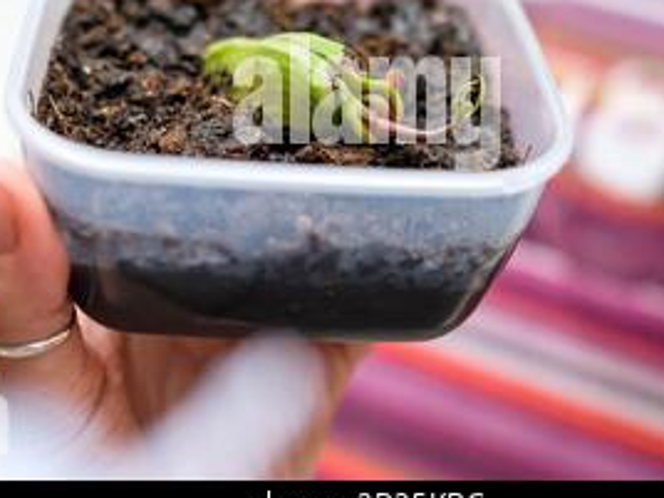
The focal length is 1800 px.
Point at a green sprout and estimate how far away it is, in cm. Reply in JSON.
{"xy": [323, 85], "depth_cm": 37.4}
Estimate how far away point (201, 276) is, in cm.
38.1
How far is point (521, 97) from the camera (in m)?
0.405
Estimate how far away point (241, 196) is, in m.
0.366
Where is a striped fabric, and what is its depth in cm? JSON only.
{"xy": [590, 251], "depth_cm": 62.6}
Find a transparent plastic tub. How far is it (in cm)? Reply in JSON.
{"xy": [286, 211], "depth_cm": 36.9}
